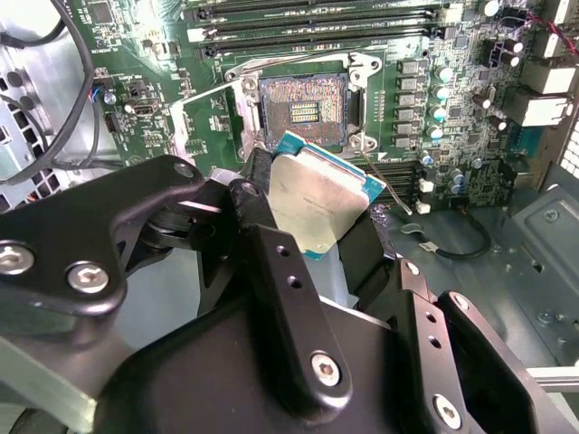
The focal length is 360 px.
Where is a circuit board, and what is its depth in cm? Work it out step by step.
Position in the image: (401, 81)
Endpoints: (102, 104), (502, 104)
Size in the image = 502 − 102 = 400 px
True size ≈ 27.9 cm
Depth = focal length × true size / size in the image = 360 × 27.9 / 400 = 25.1 cm
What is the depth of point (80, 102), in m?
0.217
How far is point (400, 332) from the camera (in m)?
0.087
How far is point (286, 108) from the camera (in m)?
0.247
